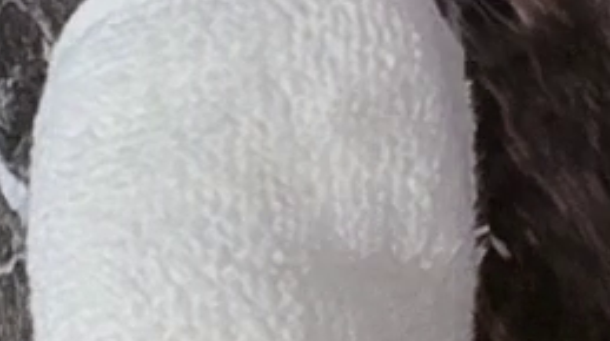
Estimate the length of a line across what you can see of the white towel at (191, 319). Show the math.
Physical span ≈ 4.4 cm
Opposite edges: (34, 319), (469, 319)
Span in pixels = 469 - 34 = 435 px
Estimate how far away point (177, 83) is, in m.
0.076
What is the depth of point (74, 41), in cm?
8.6
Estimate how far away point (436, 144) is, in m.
0.076
